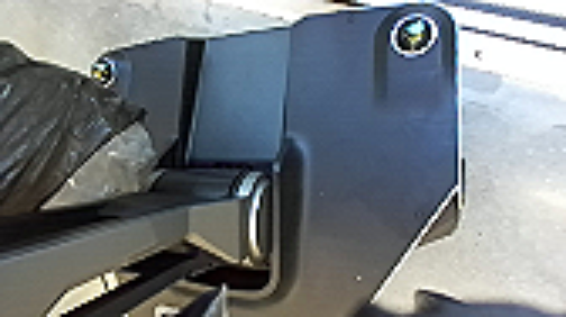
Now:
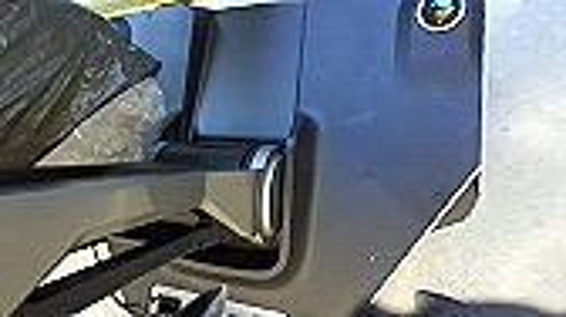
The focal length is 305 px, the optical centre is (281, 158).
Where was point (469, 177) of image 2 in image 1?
[449, 193]
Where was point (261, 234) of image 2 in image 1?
[250, 257]
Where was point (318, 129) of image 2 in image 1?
[303, 154]
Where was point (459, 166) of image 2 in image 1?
[438, 184]
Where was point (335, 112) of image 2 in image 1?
[319, 137]
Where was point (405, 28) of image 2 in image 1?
[382, 55]
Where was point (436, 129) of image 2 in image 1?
[415, 150]
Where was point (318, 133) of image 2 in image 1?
[303, 157]
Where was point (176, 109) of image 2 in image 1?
[173, 137]
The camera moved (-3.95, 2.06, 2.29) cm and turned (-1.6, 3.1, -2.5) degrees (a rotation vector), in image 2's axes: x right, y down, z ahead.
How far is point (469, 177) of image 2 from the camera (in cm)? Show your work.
In image 1: (449, 193)
Lens distortion: small
With the camera's turn undone = (449, 193) rotated by (1.6, -3.1, 2.5) degrees = (426, 190)
Parallax in x = 426 - 469 = -43 px
Pixels from centre = 426 - 281 = 145 px
Depth = (focal length * move right - pixels from centre * move ahead) / parallax = (305 * (-3.95) - 145 * 2.29) / (-43) = (-1204.75 - 332.05) / (-43) = -1536.8 / (-43) = 35.7 cm
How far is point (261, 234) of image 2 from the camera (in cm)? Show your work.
In image 1: (250, 257)
Lens distortion: small
With the camera's turn undone = (250, 257) rotated by (1.6, -3.1, 2.5) degrees = (229, 247)
Parallax in x = 229 - 261 = -32 px
Pixels from centre = 229 - 281 = -52 px
Depth = (focal length * move right - pixels from centre * move ahead) / parallax = (305 * (-3.95) - (-52) * 2.29) / (-32) = (-1204.75 - (-119.08)) / (-32) = -1085.67 / (-32) = 33.9 cm
